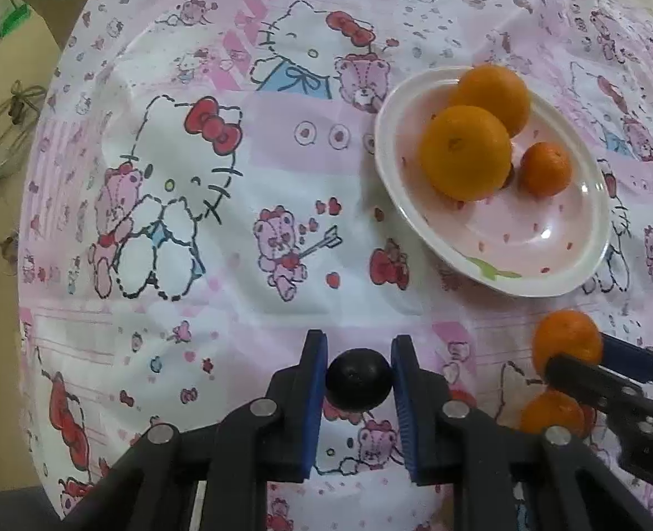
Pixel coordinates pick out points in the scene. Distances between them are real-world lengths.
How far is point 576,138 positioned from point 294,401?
0.301 m

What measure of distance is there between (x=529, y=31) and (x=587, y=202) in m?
0.230

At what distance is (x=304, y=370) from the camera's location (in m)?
0.095

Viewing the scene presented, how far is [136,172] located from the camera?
0.187 meters

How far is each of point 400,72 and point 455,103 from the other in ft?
0.175

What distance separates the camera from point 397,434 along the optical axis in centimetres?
17.1

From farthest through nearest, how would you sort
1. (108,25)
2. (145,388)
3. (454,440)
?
(108,25) → (145,388) → (454,440)

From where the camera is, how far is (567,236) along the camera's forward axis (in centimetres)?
21.5

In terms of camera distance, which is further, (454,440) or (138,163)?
(138,163)

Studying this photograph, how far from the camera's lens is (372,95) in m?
0.230

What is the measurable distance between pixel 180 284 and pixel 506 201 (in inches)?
8.92

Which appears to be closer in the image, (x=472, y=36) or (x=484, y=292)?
(x=484, y=292)

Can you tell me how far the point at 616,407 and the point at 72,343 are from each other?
0.951 ft

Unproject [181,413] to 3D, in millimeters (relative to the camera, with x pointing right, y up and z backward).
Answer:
(-76, -76, -154)

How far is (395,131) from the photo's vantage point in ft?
0.718

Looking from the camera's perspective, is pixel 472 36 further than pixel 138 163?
Yes

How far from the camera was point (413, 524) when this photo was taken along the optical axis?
0.150 meters

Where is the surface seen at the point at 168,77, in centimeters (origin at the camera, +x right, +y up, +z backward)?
(-11.9, 13.4, -20.3)

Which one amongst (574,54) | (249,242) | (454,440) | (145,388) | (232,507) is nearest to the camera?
(232,507)

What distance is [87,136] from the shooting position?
8.31 inches

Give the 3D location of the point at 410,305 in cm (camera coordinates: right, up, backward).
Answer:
(5.0, -2.4, -19.8)

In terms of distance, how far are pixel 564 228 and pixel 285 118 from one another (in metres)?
0.224

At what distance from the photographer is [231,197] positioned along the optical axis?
19.0 cm
